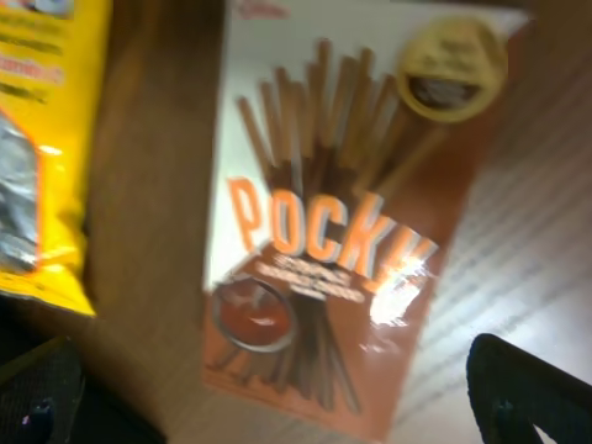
Q: How far from the camera would you say the spot at [333, 343] is? Answer in a sentence.
A: I'd say 0.141 metres.
Q: Tell me how far into the scene the spot at [560, 357] sits, measured from the camera. Answer in a sentence.
A: That's 0.149 metres.
Q: Range to the spot at [569, 326]? Tell me briefly.
A: Close to 0.145 metres.
Q: The spot at [389, 413] to the spot at [231, 186], how far? Tell me briefly.
A: About 0.099 metres.
Q: Range to the spot at [78, 28]? Answer in a sentence.
A: I'd estimate 0.133 metres.
Q: Give me the range from the camera to the spot at [52, 86]. Tell me briefly.
A: Depth: 0.135 metres.
Q: What's the camera depth reading for the spot at [389, 413]? Answer in a sentence.
A: Its depth is about 0.147 metres.
Q: Distance of the spot at [231, 186] from the lens? Answer in a sentence.
A: The camera is 0.129 metres from the spot at [231, 186].
